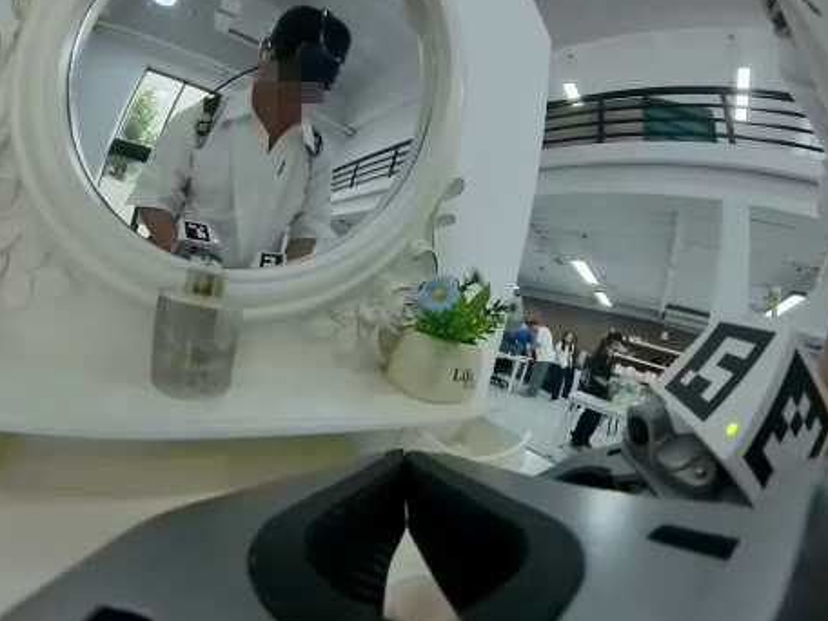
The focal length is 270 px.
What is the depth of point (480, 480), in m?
0.075
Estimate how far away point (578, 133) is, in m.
2.333
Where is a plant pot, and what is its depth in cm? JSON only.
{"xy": [433, 369], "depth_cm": 31.5}
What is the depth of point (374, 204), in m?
0.352
